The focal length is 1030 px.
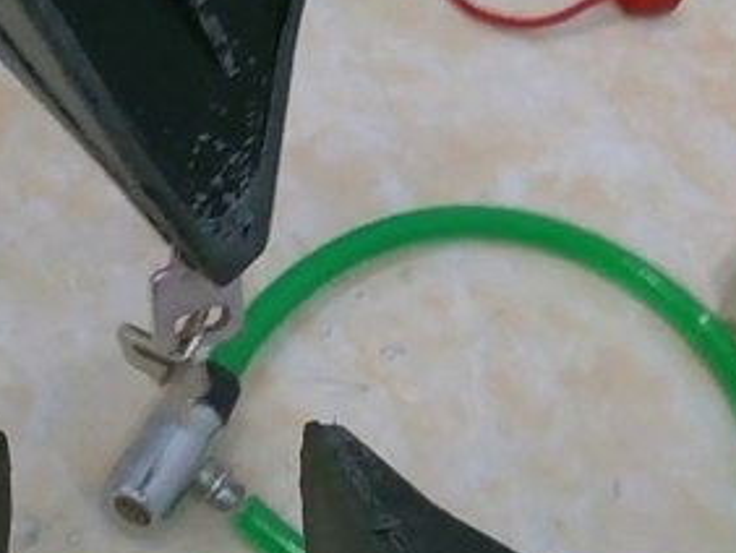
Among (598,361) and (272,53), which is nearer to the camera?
(272,53)

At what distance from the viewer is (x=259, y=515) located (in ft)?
0.965

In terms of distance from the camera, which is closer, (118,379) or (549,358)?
(118,379)

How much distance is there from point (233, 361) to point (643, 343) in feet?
0.586

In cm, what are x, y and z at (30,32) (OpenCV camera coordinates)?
(-4.6, -3.3, 13.4)

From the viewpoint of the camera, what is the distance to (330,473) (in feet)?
0.409

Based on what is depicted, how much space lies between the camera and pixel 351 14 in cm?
47.2

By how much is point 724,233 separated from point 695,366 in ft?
0.282

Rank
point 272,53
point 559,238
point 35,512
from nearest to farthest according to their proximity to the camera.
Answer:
1. point 272,53
2. point 35,512
3. point 559,238

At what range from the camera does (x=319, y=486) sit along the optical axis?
0.433 feet

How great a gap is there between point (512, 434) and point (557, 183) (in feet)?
0.441

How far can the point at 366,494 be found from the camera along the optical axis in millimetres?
115

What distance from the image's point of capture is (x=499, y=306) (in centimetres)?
40.1

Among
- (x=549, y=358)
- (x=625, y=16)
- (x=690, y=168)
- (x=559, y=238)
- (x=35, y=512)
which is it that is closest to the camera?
(x=35, y=512)

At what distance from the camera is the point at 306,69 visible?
1.435ft

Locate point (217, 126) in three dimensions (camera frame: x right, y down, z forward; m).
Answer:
(-0.024, -0.024, 0.163)

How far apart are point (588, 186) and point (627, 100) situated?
0.074 metres

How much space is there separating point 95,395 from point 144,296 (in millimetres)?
43

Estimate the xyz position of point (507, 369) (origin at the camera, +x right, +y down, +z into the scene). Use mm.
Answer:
(49, 34, 384)

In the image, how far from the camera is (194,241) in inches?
6.59

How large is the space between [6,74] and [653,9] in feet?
1.141

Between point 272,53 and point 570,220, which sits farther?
point 570,220

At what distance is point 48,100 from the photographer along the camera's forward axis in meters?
0.160
